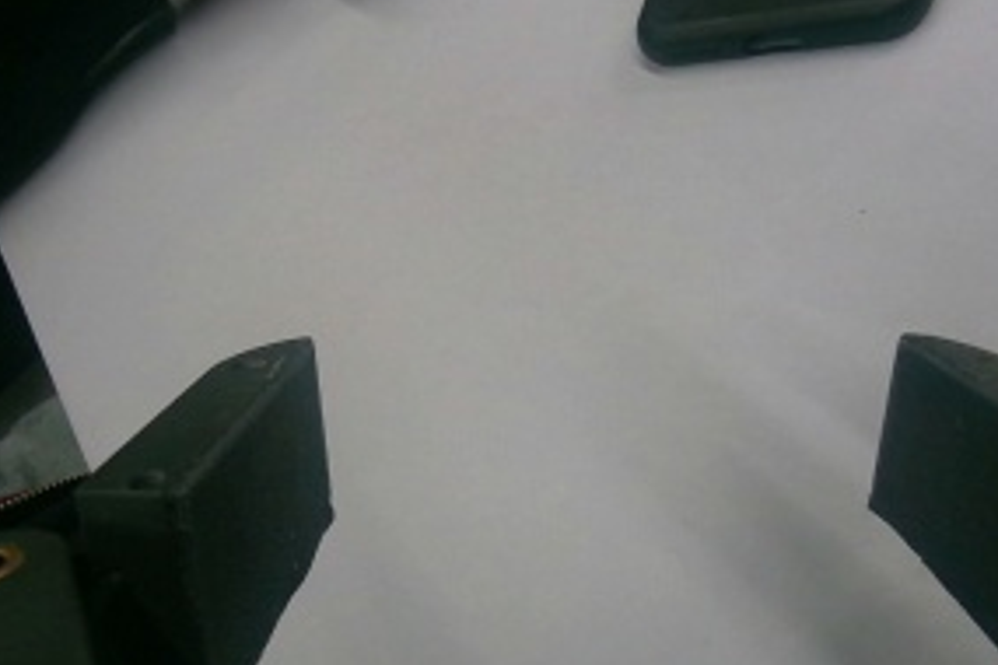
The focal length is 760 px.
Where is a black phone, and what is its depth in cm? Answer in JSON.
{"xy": [712, 19], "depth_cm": 20.5}
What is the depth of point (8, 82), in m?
0.35
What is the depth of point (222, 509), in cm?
7.3
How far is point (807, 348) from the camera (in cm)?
15.8
